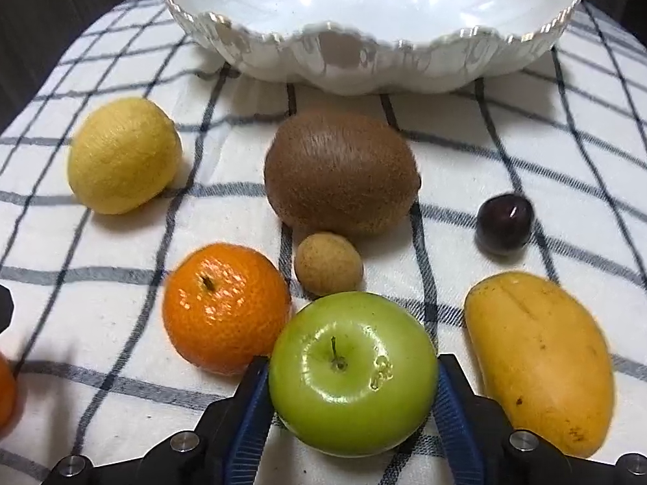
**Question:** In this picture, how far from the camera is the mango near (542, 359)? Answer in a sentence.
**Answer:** In camera coordinates, the mango near (542, 359) has a depth of 11 cm.

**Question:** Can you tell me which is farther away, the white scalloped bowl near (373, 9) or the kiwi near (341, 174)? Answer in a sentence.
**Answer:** Of the white scalloped bowl near (373, 9) and the kiwi near (341, 174), the camera is farther from the white scalloped bowl.

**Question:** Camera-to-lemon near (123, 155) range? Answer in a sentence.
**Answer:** The camera's distance to the lemon near (123, 155) comes out to 15 cm.

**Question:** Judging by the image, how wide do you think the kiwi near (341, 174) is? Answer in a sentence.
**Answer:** The true width of the kiwi near (341, 174) is 6 cm.

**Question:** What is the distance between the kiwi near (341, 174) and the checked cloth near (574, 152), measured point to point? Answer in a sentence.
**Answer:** Measured point to point, the kiwi near (341, 174) and the checked cloth near (574, 152) are 15 cm apart.

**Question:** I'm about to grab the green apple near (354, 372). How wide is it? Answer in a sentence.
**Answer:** The real-world width of the green apple near (354, 372) is close to 5 cm.

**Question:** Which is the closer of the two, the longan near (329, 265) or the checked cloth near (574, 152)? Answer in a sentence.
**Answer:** Looking at the longan near (329, 265) and the checked cloth near (574, 152), what sits nearer the lens is the longan.

